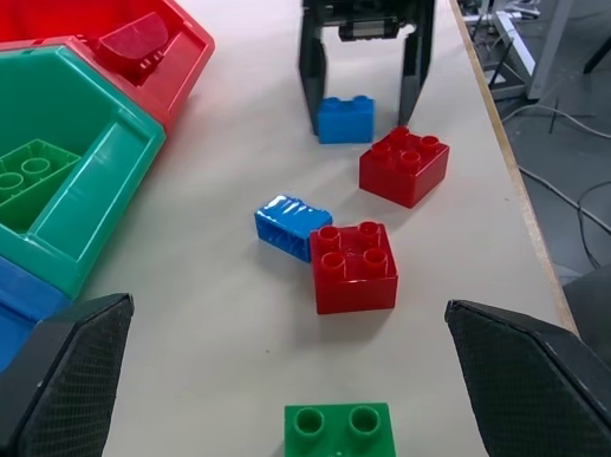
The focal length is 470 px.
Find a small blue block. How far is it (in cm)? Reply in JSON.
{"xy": [285, 222], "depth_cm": 21.6}
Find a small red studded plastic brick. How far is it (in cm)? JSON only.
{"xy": [356, 276], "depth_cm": 18.2}
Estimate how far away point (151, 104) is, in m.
0.268
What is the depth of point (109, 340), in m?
0.087
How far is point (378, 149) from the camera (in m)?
0.230
